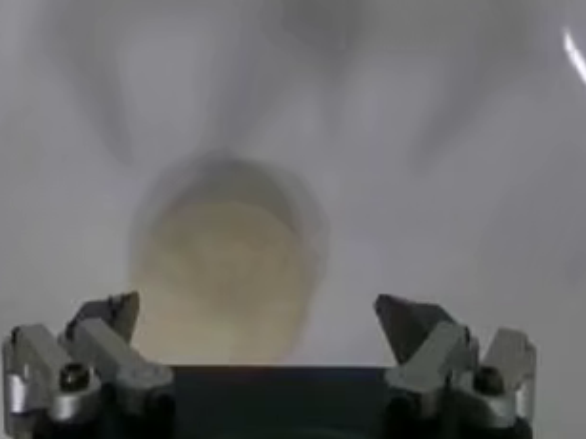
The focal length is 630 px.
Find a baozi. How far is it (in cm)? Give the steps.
Location: (220, 264)
Endpoints: (134, 282), (312, 282)
Apparent size = 312 - 134 = 178 px
Actual size ≈ 8.5 cm
Distance from the camera = focal length * actual size / apparent size = 630 * 8.5 / 178 = 30.1 cm
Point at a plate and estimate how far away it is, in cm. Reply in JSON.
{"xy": [52, 54], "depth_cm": 27.6}
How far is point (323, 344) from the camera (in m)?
0.309
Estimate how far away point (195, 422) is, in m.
0.145
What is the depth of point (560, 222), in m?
0.320
